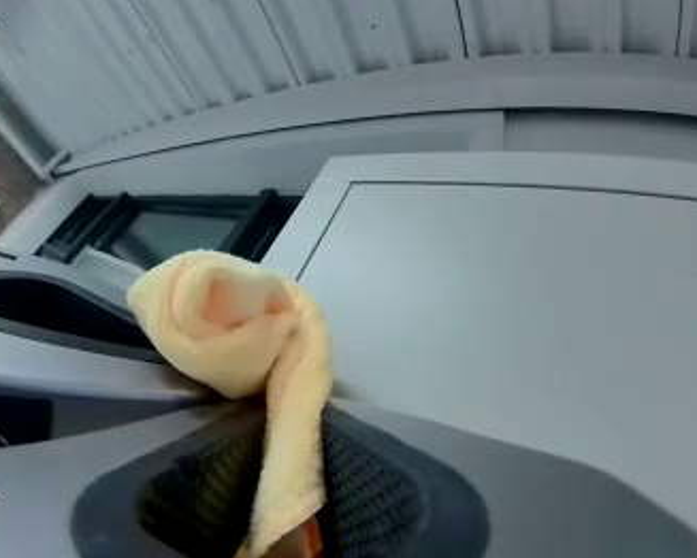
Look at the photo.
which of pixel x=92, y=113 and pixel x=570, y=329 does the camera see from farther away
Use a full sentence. Out of pixel x=92, y=113 and pixel x=570, y=329, the one further from the camera is pixel x=92, y=113.
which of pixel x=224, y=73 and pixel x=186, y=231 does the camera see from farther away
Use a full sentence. Out of pixel x=224, y=73 and pixel x=186, y=231, the one further from the camera is pixel x=186, y=231.
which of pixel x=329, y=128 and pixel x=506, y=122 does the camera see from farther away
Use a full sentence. Out of pixel x=329, y=128 and pixel x=506, y=122, the one further from the camera is pixel x=329, y=128.
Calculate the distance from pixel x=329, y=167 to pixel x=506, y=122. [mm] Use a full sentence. Pixel x=329, y=167 and pixel x=506, y=122 sit about 946 mm from each other.
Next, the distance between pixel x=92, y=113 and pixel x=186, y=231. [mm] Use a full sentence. Between pixel x=92, y=113 and pixel x=186, y=231, the distance is 1641 mm.
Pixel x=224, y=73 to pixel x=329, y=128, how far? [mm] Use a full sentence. A straight line from pixel x=224, y=73 to pixel x=329, y=128 would be 720 mm long.
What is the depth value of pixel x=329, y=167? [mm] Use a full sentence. From the lens, pixel x=329, y=167 is about 222 mm away.
